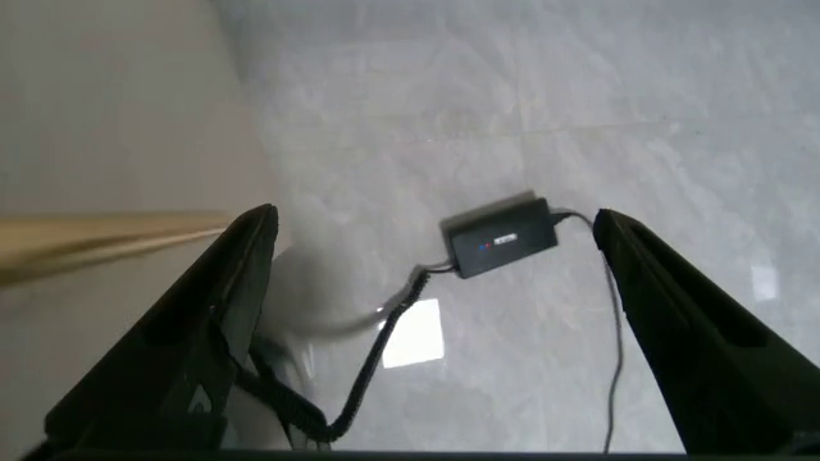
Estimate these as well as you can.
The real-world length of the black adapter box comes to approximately 20.0 cm.
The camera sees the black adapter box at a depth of 78.3 cm.
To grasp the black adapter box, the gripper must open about 9.9 cm.
